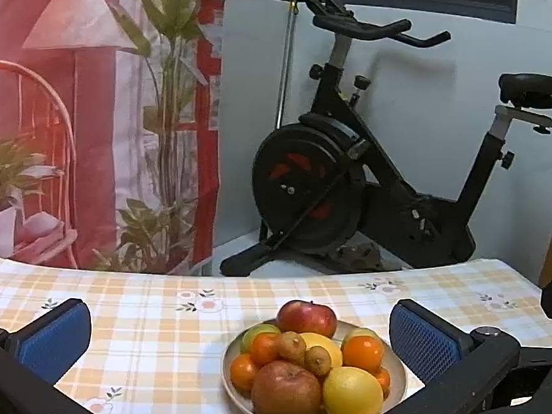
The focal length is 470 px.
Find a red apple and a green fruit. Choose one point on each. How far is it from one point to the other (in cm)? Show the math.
Red apple: at (297, 315), depth ≈ 49.3 cm
Green fruit: at (252, 332), depth ≈ 48.3 cm
Difference across the image ≈ 5.1 cm
Depth difference = 49.3 - 48.3 = 1.0 cm
Distance = √(difference across the image² + depth difference²) = √(5.1² + 1.0²) = 5.2 cm
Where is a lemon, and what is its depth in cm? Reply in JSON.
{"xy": [353, 394], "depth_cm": 38.7}
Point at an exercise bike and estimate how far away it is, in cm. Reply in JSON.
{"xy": [315, 197], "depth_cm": 159.5}
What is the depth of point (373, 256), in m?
1.681
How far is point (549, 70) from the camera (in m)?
1.225
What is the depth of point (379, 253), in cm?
168.9
